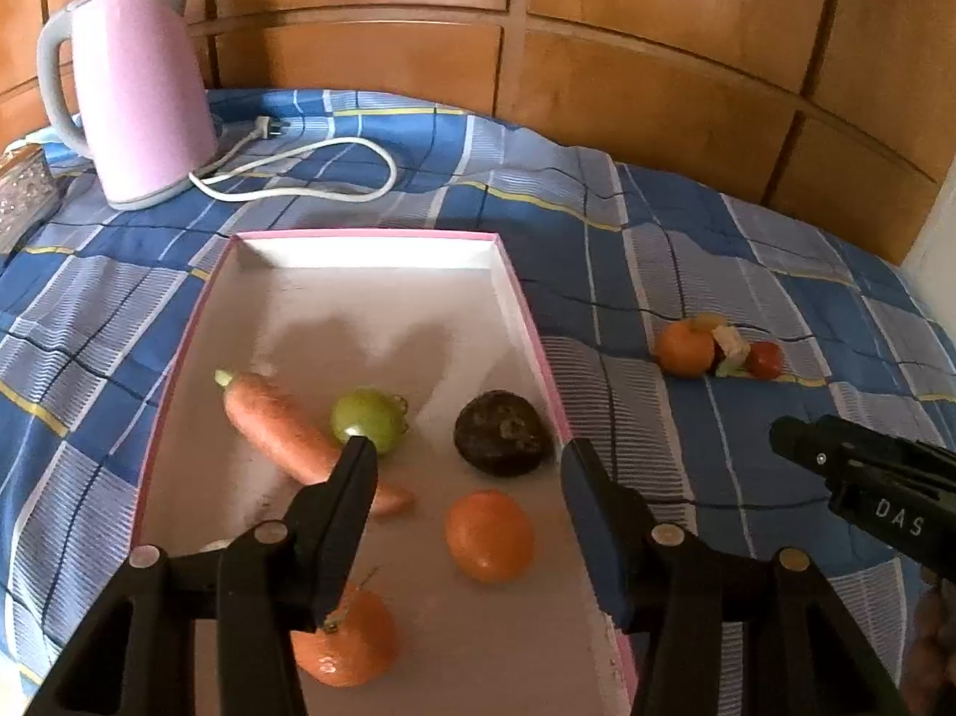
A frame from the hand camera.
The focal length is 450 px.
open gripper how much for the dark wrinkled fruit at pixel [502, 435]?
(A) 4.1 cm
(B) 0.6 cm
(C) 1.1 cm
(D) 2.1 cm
A
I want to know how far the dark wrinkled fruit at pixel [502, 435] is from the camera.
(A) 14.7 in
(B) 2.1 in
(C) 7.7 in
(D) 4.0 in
C
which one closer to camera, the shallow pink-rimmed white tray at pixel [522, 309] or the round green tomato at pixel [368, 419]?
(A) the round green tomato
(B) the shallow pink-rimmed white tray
A
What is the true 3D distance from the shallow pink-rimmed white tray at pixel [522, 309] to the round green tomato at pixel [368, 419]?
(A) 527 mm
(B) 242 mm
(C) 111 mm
C
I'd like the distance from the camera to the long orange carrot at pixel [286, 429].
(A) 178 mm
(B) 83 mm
A
